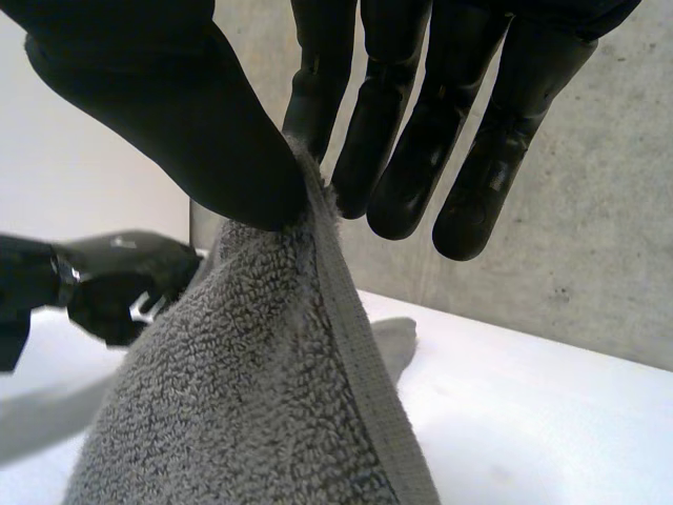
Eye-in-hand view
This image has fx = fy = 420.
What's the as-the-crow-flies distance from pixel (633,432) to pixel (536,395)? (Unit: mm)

It comes to 89 millimetres.

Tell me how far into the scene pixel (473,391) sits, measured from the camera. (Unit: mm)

Depth: 445 millimetres.

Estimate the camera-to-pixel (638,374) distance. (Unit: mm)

I'd estimate 531 millimetres.

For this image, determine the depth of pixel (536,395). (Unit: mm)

Pixel (536,395) sits about 452 millimetres away.

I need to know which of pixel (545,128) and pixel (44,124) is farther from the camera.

Pixel (44,124) lies farther out.

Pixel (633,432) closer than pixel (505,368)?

yes

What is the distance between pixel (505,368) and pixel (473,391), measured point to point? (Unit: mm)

~87 millimetres

